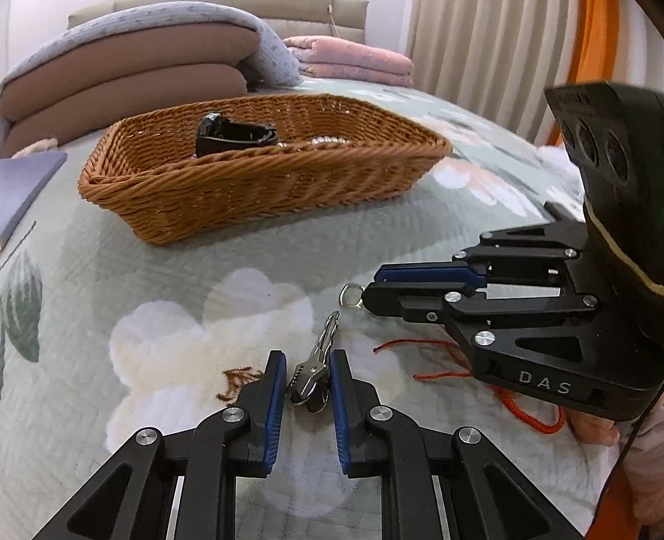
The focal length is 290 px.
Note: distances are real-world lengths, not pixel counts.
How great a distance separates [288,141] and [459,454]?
32.3 centimetres

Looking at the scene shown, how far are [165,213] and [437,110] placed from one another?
0.972 m

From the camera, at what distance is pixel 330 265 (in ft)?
0.586

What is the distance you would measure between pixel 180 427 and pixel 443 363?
0.427ft

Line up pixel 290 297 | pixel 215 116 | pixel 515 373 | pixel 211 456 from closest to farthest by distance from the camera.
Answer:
1. pixel 211 456
2. pixel 515 373
3. pixel 290 297
4. pixel 215 116

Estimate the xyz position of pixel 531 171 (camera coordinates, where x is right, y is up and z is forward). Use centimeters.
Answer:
(44.2, 22.1, 49.6)

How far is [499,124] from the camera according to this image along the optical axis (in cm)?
141.8

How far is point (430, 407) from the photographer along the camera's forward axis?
0.390 ft

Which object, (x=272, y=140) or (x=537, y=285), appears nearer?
(x=537, y=285)

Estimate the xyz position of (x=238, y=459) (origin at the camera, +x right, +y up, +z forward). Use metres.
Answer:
(-0.024, -0.049, 0.060)

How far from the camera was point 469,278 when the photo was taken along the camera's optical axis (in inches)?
5.16

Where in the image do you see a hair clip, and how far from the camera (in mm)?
[315, 362], 119 mm

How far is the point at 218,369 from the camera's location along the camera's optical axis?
118 mm

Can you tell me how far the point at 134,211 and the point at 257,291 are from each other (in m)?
0.087

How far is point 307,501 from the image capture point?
0.273 ft

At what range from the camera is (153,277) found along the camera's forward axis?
0.493ft

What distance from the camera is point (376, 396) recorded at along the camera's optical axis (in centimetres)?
9.1

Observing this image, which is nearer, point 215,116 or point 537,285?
point 537,285
